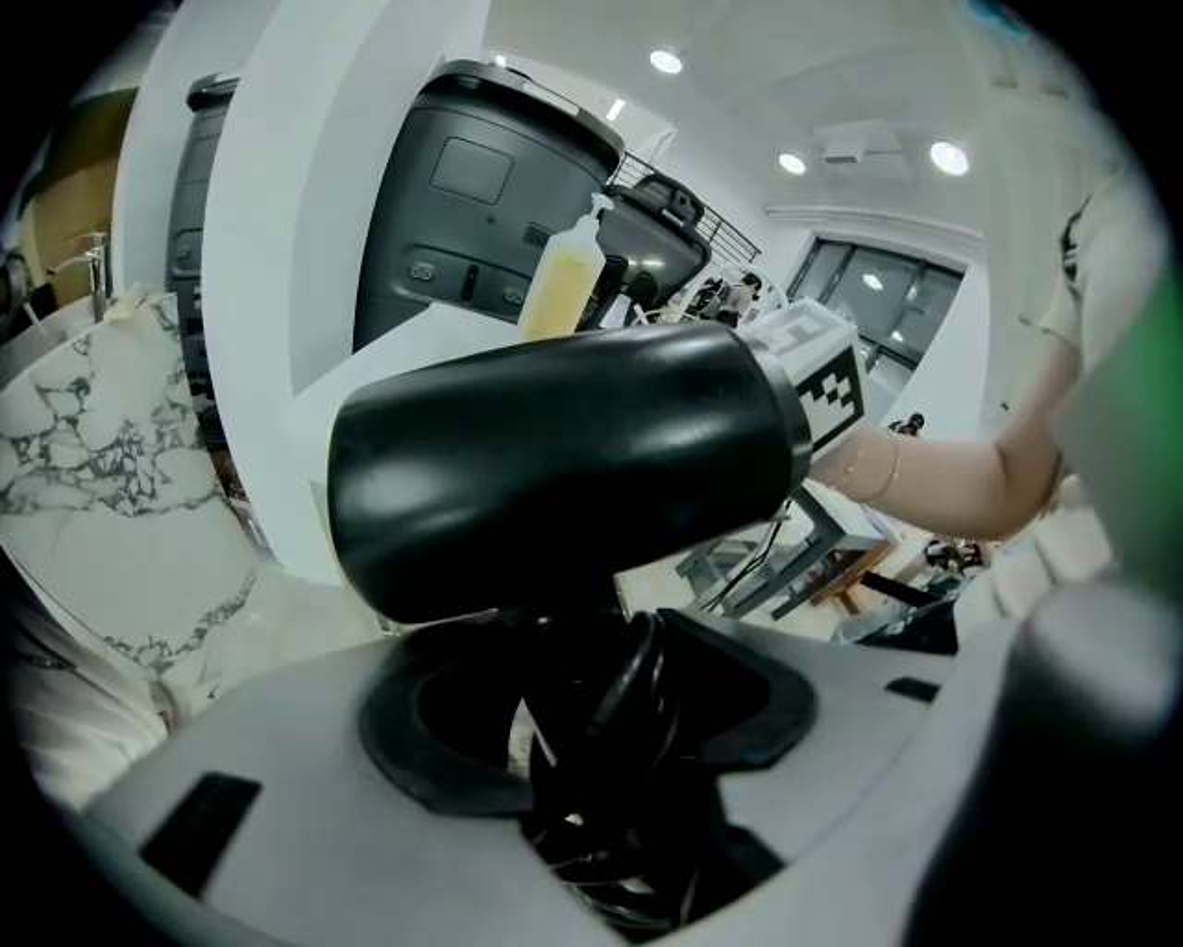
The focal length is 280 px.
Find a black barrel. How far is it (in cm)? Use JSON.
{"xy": [553, 463], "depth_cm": 6.0}
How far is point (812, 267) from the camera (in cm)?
428.9
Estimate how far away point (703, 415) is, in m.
0.063
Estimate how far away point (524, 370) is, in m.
0.064
